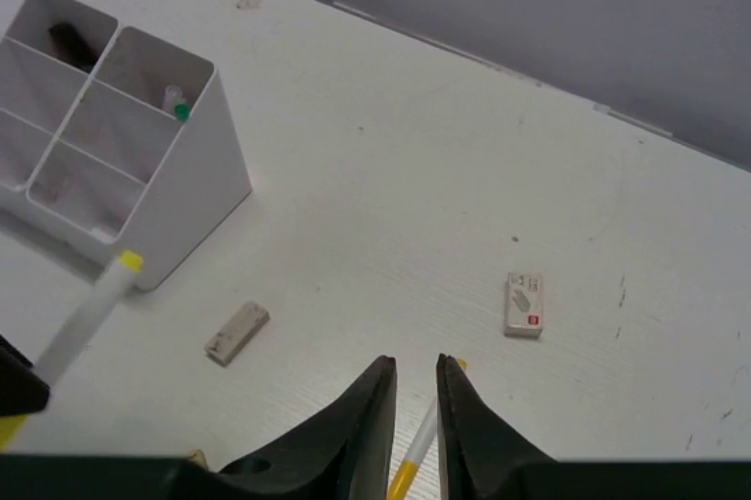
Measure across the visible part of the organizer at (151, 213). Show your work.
Physical span: about 18.8 cm
Opposite edges: (54, 237), (168, 43)
Span in the image = sqrt((168 - 54)^2 + (237 - 43)^2) = 225 px
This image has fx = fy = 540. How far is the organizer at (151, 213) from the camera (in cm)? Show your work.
Depth = focal length * physical span / span in the image = 540 * 18.8 / 225 = 45.1 cm
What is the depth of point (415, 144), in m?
0.564
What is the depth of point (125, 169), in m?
0.483
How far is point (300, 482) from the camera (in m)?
0.063
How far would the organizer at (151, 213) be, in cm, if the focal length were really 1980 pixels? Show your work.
Depth = focal length * physical span / span in the image = 1980 * 18.8 / 225 = 165.4 cm
